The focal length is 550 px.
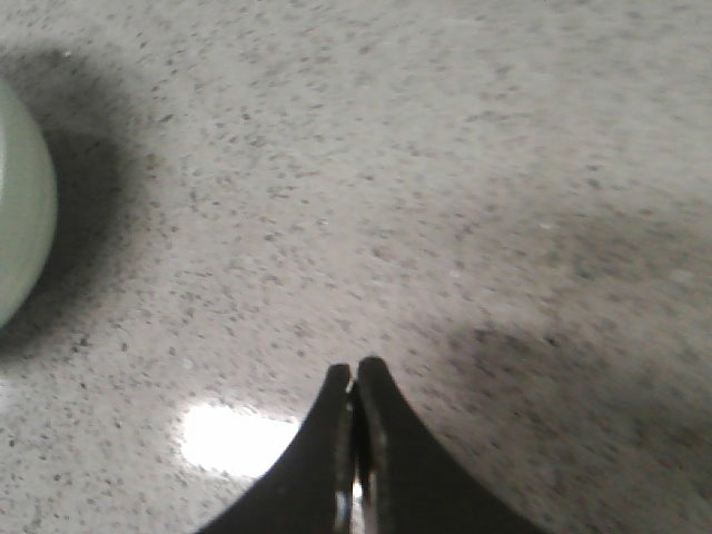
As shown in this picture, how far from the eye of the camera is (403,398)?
9.6 centimetres

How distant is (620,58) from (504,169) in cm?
5.6

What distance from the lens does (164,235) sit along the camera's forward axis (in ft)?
0.71

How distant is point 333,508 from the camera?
6.5 cm

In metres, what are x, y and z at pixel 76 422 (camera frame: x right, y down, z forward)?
(-0.103, 0.063, 0.207)

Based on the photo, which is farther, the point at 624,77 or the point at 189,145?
the point at 189,145

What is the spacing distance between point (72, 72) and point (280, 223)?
0.12 meters

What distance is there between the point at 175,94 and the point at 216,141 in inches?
1.17

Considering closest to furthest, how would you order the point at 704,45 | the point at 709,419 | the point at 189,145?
the point at 709,419 → the point at 704,45 → the point at 189,145

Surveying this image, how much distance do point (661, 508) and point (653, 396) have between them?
0.03 metres

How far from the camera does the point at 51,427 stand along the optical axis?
208mm

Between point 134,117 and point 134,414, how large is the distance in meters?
0.12

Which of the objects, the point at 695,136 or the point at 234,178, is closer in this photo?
the point at 695,136

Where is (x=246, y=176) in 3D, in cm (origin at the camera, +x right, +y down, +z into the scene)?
(-4.1, -3.0, 21.3)

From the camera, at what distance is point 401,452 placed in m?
0.08

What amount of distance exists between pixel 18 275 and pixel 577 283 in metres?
0.18

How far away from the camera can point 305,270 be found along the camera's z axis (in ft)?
0.66

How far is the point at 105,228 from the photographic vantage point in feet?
0.72

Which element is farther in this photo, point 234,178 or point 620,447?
point 234,178

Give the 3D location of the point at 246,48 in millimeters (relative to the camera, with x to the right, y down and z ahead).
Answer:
(-43, -84, 225)

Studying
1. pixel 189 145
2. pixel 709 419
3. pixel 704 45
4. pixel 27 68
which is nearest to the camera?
pixel 709 419

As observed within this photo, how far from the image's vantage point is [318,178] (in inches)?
8.15

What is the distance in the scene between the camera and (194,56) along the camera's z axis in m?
0.23
